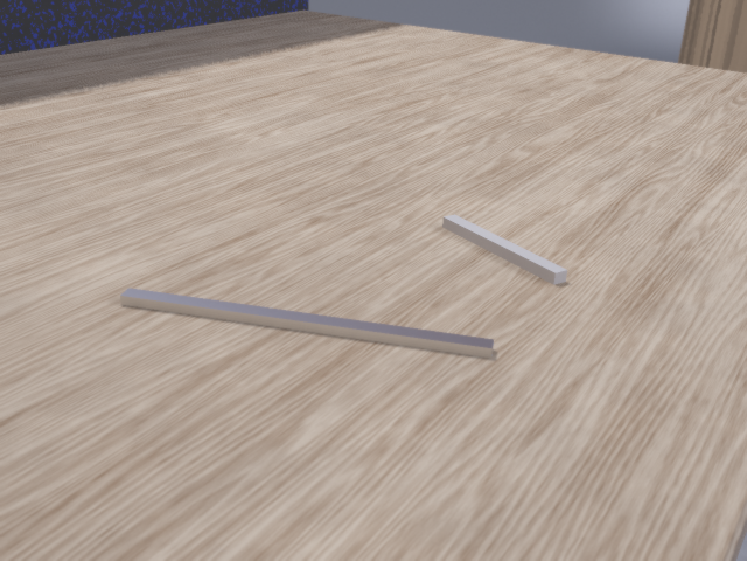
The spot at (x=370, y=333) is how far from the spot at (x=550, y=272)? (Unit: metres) 0.117 m
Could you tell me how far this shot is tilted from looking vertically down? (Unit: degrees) 66 deg
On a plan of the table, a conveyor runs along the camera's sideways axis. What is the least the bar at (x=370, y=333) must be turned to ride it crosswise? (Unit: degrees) 80 deg
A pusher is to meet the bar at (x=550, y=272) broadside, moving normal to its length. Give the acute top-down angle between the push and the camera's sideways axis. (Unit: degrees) 36 deg
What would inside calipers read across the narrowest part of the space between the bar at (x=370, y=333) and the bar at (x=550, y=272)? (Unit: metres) 0.082 m
